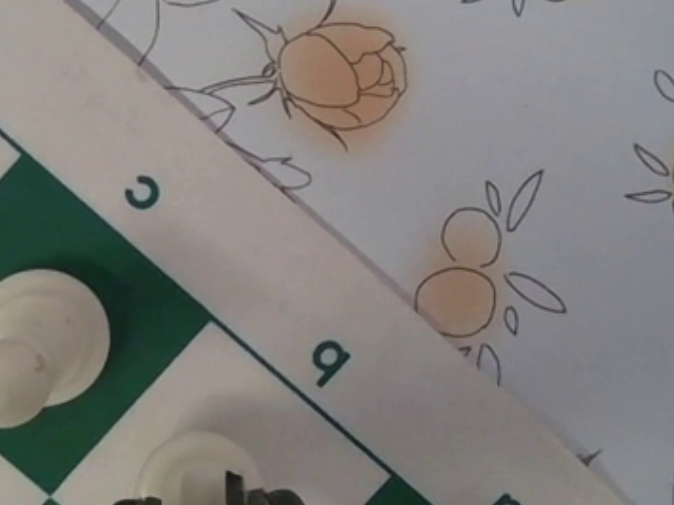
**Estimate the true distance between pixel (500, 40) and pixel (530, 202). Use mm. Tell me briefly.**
Close to 25 mm.

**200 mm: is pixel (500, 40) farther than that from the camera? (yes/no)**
No

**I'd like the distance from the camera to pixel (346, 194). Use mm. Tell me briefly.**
Maybe 125 mm.

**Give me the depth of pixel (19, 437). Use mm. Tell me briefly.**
Approximately 117 mm.

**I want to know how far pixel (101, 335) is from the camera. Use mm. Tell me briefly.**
That's 114 mm.

